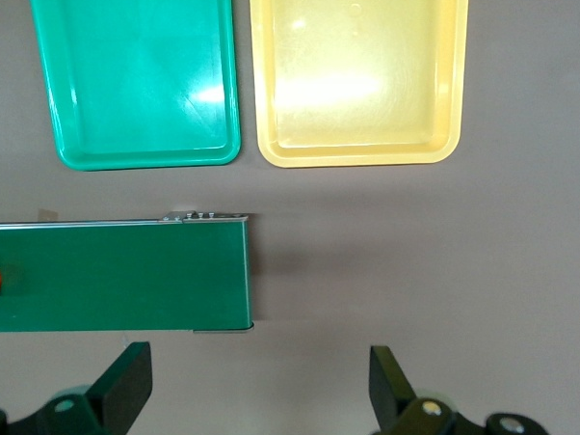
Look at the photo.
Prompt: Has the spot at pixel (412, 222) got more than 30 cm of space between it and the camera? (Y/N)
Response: Y.

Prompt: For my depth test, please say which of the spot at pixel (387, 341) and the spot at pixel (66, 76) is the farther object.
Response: The spot at pixel (387, 341).

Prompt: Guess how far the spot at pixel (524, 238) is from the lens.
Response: Around 54.0 cm.

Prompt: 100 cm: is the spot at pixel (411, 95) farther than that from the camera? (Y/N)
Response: N.

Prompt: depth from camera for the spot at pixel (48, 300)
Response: Around 50.0 cm.

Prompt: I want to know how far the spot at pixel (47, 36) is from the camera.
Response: Around 48.0 cm.

